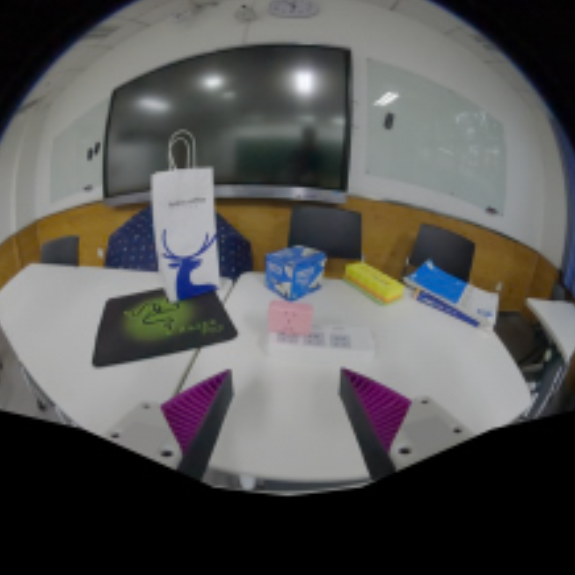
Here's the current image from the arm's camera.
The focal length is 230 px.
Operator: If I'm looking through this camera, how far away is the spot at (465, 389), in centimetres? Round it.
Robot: Looks like 28 centimetres.
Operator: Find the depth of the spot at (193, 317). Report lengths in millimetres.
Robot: It's roughly 440 millimetres from the lens.
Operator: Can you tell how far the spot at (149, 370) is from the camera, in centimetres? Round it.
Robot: It's roughly 30 centimetres from the lens.
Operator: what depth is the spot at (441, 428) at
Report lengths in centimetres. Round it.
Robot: Close to 7 centimetres.
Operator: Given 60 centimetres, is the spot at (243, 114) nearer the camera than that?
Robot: no
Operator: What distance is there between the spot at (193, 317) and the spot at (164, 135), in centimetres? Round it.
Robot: Approximately 143 centimetres.
